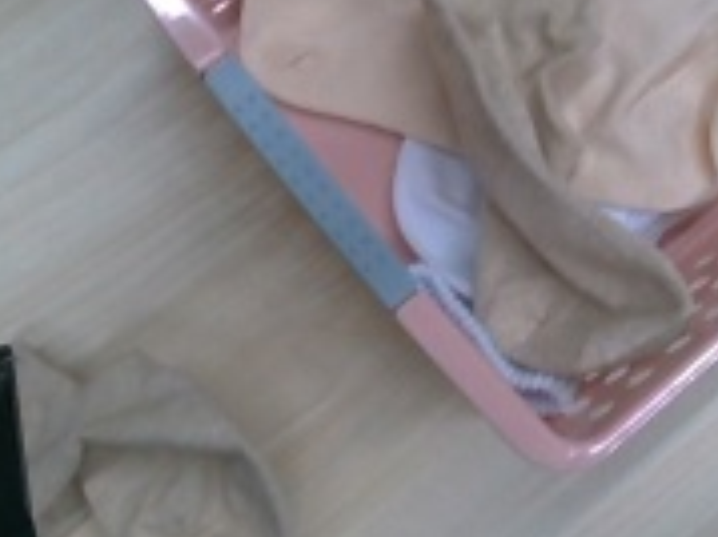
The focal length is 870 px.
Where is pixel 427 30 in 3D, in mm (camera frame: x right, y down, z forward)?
(24, -84, 317)

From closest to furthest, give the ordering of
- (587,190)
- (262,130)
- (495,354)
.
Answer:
(262,130), (495,354), (587,190)

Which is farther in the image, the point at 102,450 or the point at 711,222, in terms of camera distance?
the point at 711,222

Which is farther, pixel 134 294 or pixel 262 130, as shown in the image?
pixel 134 294

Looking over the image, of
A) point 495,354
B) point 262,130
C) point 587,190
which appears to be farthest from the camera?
point 587,190

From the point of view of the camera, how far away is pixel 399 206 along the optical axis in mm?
306

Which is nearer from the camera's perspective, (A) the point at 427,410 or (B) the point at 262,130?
(B) the point at 262,130

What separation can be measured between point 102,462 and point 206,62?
0.441 feet

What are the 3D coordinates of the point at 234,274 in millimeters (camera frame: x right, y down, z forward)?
(-44, 3, 308)

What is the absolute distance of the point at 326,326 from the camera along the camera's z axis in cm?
31.0

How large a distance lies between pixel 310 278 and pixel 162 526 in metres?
0.101

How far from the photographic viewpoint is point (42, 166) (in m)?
0.306

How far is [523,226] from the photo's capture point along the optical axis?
0.885 ft

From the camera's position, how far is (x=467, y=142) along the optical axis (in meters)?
0.279

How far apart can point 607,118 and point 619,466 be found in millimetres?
125

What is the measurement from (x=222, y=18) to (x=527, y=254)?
136mm

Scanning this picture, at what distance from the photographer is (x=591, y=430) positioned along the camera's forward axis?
23.5 cm

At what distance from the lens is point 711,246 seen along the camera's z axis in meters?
0.309

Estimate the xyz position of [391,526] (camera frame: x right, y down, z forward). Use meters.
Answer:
(0.011, 0.092, 0.304)

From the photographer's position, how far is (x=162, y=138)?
311mm

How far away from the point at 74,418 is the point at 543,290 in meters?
0.154

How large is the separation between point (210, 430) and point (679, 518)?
17.7cm

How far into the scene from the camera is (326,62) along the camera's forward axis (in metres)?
0.313
